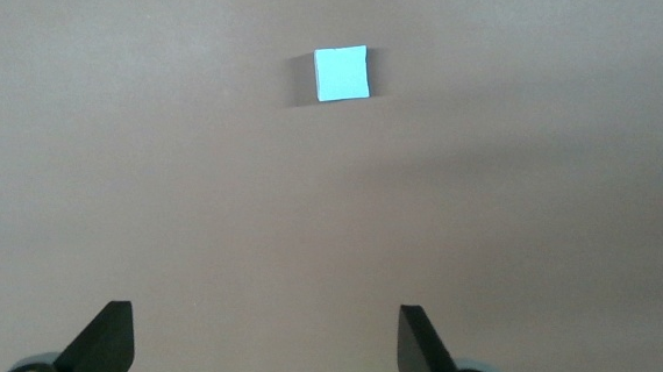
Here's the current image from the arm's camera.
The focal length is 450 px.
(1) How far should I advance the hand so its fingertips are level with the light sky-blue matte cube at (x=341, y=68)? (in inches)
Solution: roughly 14.7in
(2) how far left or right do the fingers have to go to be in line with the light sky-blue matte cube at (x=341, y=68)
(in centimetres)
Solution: 6.4cm right
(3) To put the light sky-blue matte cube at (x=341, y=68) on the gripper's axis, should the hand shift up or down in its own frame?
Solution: up
